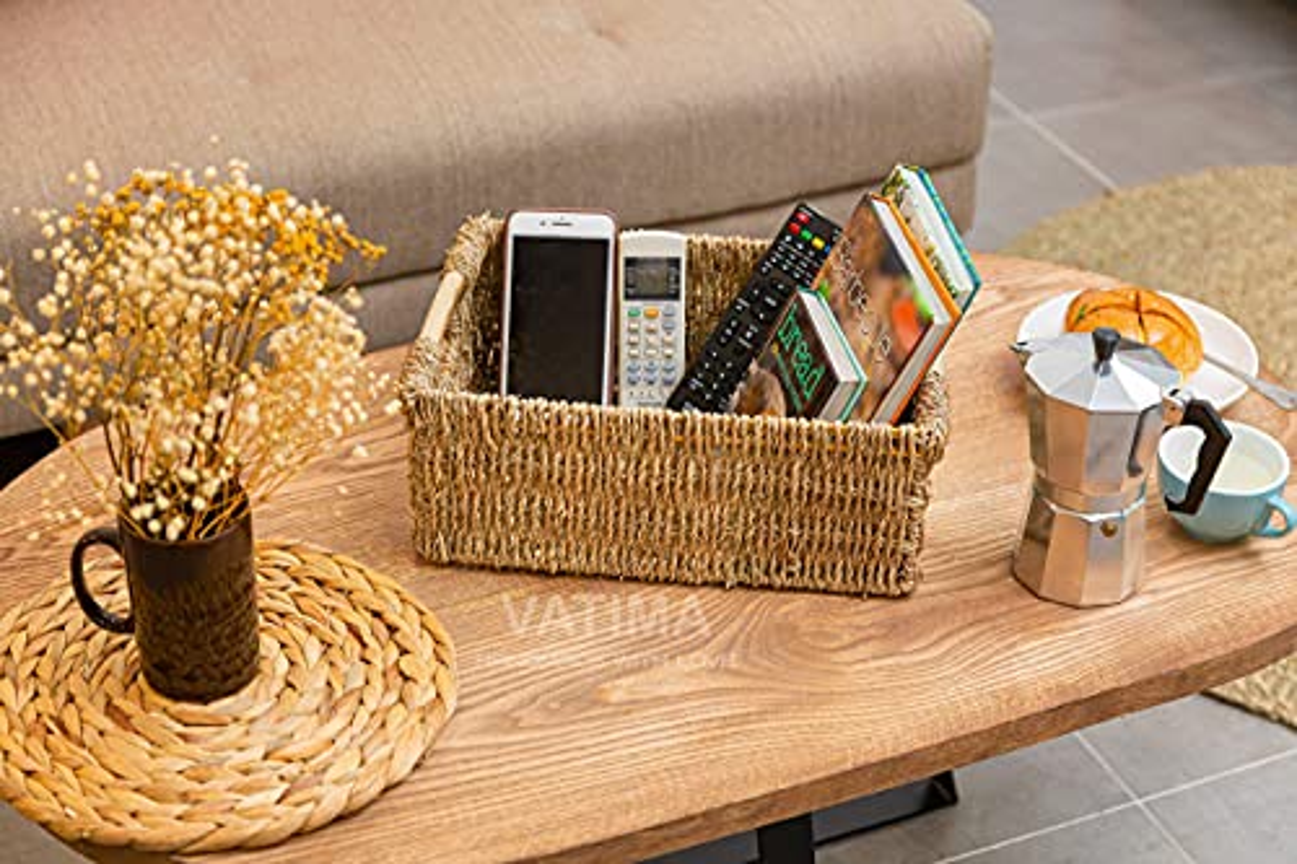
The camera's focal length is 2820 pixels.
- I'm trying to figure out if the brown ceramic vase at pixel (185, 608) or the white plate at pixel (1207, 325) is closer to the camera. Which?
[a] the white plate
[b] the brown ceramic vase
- [b] the brown ceramic vase
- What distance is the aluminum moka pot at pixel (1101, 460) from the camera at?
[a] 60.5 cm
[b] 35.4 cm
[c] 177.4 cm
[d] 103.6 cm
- [c] 177.4 cm
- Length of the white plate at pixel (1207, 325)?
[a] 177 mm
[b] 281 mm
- [a] 177 mm
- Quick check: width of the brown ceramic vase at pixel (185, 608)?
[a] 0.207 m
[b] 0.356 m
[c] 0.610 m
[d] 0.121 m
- [d] 0.121 m
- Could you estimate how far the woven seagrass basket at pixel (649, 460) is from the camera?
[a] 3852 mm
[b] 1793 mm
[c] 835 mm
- [b] 1793 mm
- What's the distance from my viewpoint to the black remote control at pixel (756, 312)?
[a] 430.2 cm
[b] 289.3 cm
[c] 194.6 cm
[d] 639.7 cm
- [c] 194.6 cm
